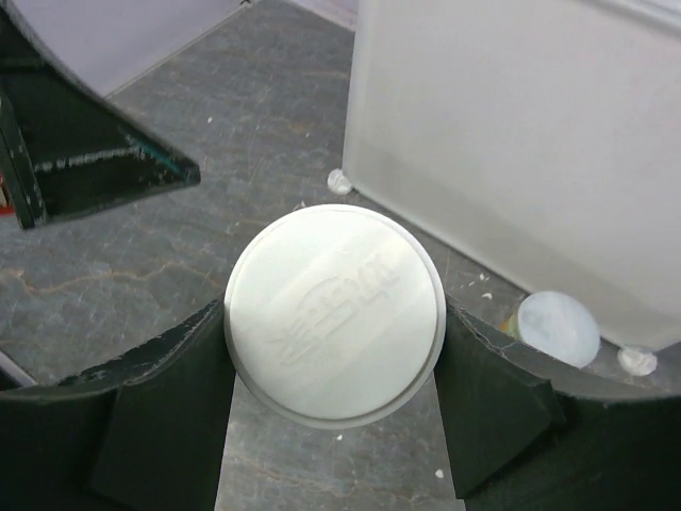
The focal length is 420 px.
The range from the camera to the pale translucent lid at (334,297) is 12 centimeters.
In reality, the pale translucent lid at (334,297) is 6 centimeters wide.
